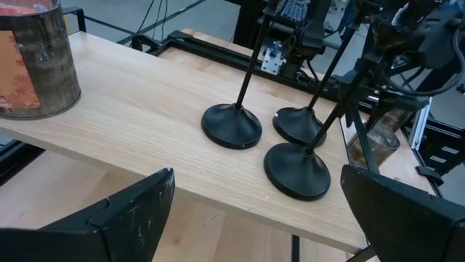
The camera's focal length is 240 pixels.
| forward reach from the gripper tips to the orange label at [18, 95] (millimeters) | 90 |
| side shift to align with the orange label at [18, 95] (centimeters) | 18.5 to the left |
